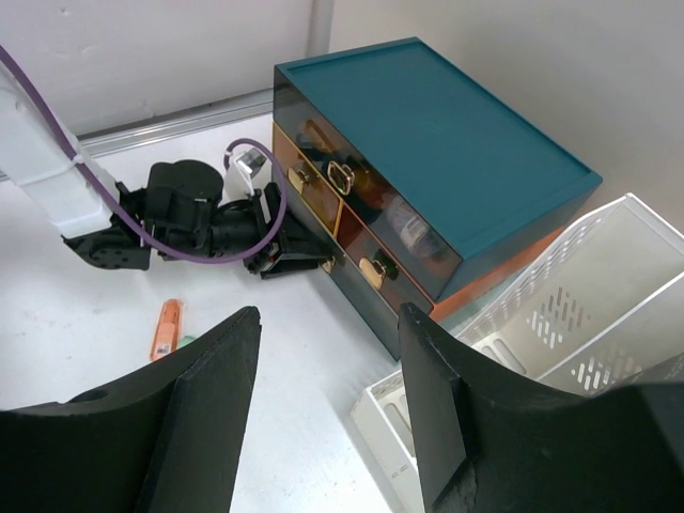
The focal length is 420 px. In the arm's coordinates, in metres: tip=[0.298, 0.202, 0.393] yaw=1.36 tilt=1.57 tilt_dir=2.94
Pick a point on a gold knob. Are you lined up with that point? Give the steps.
Gold knob: at (374, 269)
Spot straight below the gripper: (274, 507)
Gap right in the image ≈ 0.081 m
Gap up in the image ≈ 0.214 m
Image right, in the arm's axes = (cos(yaw), sin(yaw)) = (cos(1.36), sin(1.36)) = (0.209, 0.978)
Image up, in the arm's axes = (-sin(yaw), cos(yaw)) = (-0.978, 0.209)
Move = gap right × image right + gap up × image up = 0.081 × (0.209, 0.978) + 0.214 × (-0.978, 0.209) = (-0.192, 0.124) m
Goal = tip + move = (0.298, 0.202) + (-0.192, 0.124) = (0.106, 0.326) m
Distance to move = √((-0.192)² + 0.124²) = 0.229 m
Lined up (within 0.02 m)? 0.229 ≥ 0.02, so no
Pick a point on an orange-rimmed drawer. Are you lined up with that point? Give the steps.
Orange-rimmed drawer: at (316, 192)
Spot straight below the gripper: (274, 507)
Gap right in the image ≈ 0.012 m
Gap up in the image ≈ 0.327 m
Image right, in the arm's axes = (cos(yaw), sin(yaw)) = (cos(1.36), sin(1.36)) = (0.209, 0.978)
Image up, in the arm's axes = (-sin(yaw), cos(yaw)) = (-0.978, 0.209)
Move = gap right × image right + gap up × image up = 0.012 × (0.209, 0.978) + 0.327 × (-0.978, 0.209) = (-0.317, 0.080) m
Goal = tip + move = (0.298, 0.202) + (-0.317, 0.080) = (-0.019, 0.282) m
Distance to move = √((-0.317)² + 0.080²) = 0.327 m
Lined up (within 0.02 m)? 0.327 ≥ 0.02, so no
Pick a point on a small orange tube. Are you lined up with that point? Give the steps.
Small orange tube: at (167, 336)
Spot straight below the gripper: (274, 507)
Gap right in the image ≈ -0.147 m
Gap up in the image ≈ 0.173 m
Image right, in the arm's axes = (cos(yaw), sin(yaw)) = (cos(1.36), sin(1.36)) = (0.209, 0.978)
Image up, in the arm's axes = (-sin(yaw), cos(yaw)) = (-0.978, 0.209)
Move = gap right × image right + gap up × image up = -0.147 × (0.209, 0.978) + 0.173 × (-0.978, 0.209) = (-0.200, -0.108) m
Goal = tip + move = (0.298, 0.202) + (-0.200, -0.108) = (0.098, 0.094) m
Distance to move = √((-0.200)² + (-0.108)²) = 0.227 m
Lined up (within 0.02 m)? 0.227 ≥ 0.02, so no
